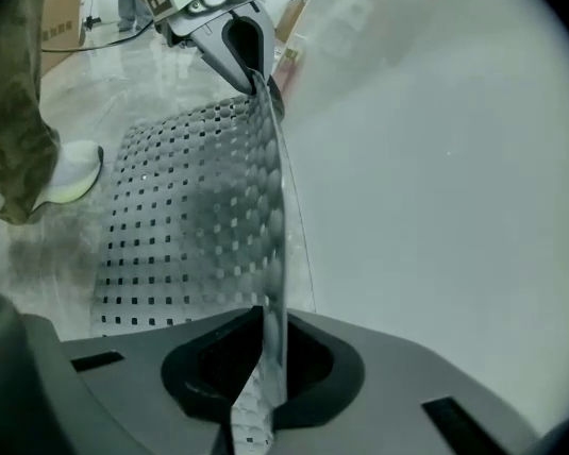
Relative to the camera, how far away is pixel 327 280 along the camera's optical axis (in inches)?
10.91

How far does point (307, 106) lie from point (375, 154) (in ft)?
0.765

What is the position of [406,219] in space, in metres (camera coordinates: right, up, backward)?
(0.141, 0.009, -0.164)

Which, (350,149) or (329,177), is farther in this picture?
(329,177)

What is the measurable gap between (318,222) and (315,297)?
0.145 metres

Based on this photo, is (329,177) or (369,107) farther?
(329,177)

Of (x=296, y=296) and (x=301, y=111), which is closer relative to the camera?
(x=296, y=296)

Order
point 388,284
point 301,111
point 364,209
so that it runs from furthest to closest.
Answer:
point 301,111, point 364,209, point 388,284

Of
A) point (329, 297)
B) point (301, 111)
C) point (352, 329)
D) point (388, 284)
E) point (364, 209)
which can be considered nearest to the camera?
point (352, 329)

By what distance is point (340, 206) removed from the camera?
25.9 centimetres

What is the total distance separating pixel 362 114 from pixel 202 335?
0.310 m

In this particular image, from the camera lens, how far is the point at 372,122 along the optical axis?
193 millimetres

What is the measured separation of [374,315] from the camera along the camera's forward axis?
0.189 metres

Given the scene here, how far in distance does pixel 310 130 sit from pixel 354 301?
34.4 cm

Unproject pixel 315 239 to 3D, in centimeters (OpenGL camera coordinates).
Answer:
(6.1, -2.4, -31.3)

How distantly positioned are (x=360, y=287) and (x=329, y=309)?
8.2cm

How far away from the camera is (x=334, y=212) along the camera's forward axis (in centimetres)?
27.1

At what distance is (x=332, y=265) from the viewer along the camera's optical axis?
0.270 metres

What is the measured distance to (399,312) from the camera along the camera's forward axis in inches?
6.31

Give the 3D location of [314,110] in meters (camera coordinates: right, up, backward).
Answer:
(0.070, 0.256, -0.305)

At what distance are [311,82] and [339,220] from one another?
333mm

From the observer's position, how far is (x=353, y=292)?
22.6cm

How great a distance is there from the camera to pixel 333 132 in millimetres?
264
